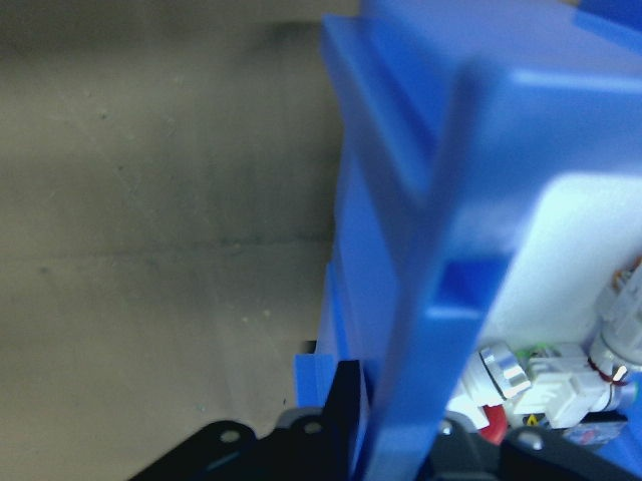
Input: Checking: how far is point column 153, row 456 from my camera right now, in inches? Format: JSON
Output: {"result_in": 13.9}
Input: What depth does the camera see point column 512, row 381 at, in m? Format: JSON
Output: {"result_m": 0.208}
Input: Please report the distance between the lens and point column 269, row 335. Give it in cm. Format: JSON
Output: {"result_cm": 29.5}
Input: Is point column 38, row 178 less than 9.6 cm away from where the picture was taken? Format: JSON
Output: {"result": false}
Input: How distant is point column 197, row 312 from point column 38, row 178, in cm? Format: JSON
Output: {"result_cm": 11.1}
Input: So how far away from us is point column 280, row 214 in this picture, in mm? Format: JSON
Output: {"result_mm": 250}
